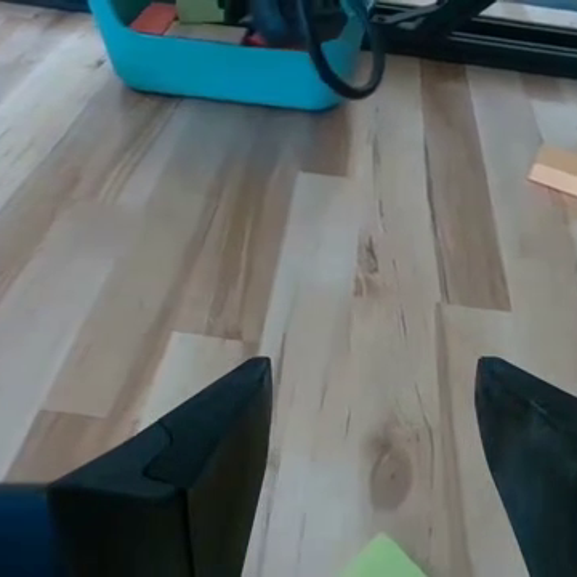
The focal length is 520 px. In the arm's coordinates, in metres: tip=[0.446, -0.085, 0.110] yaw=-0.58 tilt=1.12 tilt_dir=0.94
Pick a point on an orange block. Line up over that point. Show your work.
Orange block: pixel (564, 170)
Where the gripper would land: (330, 561)
Error right in the image ≈ 0.161 m
Error up in the image ≈ 0.249 m
Image right, in the arm's axes = (cos(yaw), sin(yaw)) = (cos(-0.58), sin(-0.58)) = (0.836, -0.548)
Image up, in the arm's axes = (-sin(yaw), cos(yaw)) = (0.548, 0.836)
Move = error right · image right + error up · image up = 0.161 · (0.836, -0.548) + 0.249 · (0.548, 0.836) = (0.271, 0.120) m
Goal = tip + move = (0.446, -0.085) + (0.271, 0.120) = (0.717, 0.035) m
Length of the move = √(0.271² + 0.120²) = 0.296 m
Lined up to begin with (within 0.02 m)? 0.296 ≥ 0.02, so no
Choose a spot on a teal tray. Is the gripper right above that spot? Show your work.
Teal tray: pixel (185, 66)
Where the gripper would land: (330, 561)
Error right in the image ≈ -0.108 m
Error up in the image ≈ 0.309 m
Image right, in the arm's axes = (cos(yaw), sin(yaw)) = (cos(-0.58), sin(-0.58)) = (0.836, -0.548)
Image up, in the arm's axes = (-sin(yaw), cos(yaw)) = (0.548, 0.836)
Move = error right · image right + error up · image up = -0.108 · (0.836, -0.548) + 0.309 · (0.548, 0.836) = (0.079, 0.318) m
Goal = tip + move = (0.446, -0.085) + (0.079, 0.318) = (0.525, 0.233) m
Length of the move = √(0.079² + 0.318²) = 0.328 m
Lined up (within 0.02 m)? 0.328 ≥ 0.02, so no
